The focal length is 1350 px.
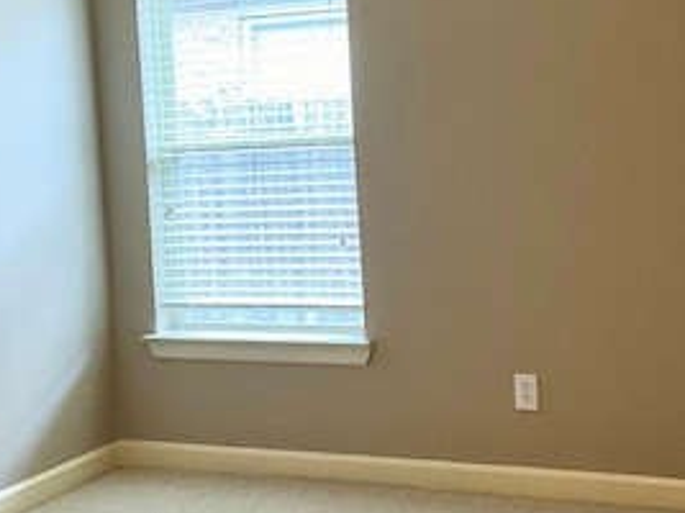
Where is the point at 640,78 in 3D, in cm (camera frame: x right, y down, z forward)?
(93, -56, 417)

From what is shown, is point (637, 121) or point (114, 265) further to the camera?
point (114, 265)

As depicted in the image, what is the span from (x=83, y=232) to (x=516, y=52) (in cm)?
177

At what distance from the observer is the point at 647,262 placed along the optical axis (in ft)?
13.9

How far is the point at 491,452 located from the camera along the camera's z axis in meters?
4.59

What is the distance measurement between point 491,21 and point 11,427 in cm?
212

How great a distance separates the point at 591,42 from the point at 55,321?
2.14 m

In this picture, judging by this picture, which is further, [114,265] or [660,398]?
[114,265]

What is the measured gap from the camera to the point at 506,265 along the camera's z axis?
14.6ft

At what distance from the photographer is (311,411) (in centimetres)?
485

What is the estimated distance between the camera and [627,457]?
4.38m

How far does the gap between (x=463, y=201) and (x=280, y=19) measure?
936mm

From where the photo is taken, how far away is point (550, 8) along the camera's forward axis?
4.27 meters

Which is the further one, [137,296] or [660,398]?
[137,296]

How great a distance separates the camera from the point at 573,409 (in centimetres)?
444

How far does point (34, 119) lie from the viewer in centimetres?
474

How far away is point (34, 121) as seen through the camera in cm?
474

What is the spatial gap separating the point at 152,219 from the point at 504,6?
62.7 inches

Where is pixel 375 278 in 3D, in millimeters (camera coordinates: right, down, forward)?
(115, 73, 4678)

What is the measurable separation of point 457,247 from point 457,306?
0.20 metres

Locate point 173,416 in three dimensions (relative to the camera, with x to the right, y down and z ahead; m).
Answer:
(-0.63, 0.60, 5.09)
